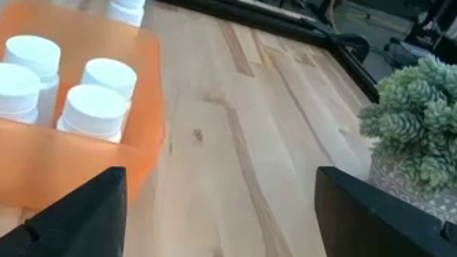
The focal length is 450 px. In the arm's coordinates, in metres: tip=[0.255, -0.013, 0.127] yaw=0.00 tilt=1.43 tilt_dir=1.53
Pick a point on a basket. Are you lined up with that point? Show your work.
Basket: pixel (29, 164)
Spot straight below the gripper: below the picture
Gap right in the picture ≈ -0.078 m
Gap up in the picture ≈ 0.120 m
Picture right, in the arm's axes = (cos(yaw), sin(yaw)) = (cos(0.00), sin(0.00)) = (1.000, 0.000)
Picture up, in the arm's axes = (-sin(yaw), cos(yaw)) = (0.000, 1.000)
Move = gap right × picture right + gap up × picture up = -0.078 × (1.000, 0.000) + 0.120 × (0.000, 1.000) = (-0.078, 0.120) m
Goal = tip + move = (0.255, -0.013) + (-0.078, 0.120) = (0.177, 0.107) m
Length of the move = √((-0.078)² + 0.120²) = 0.143 m
Lined up (within 0.02 m)? 0.143 ≥ 0.02, so no
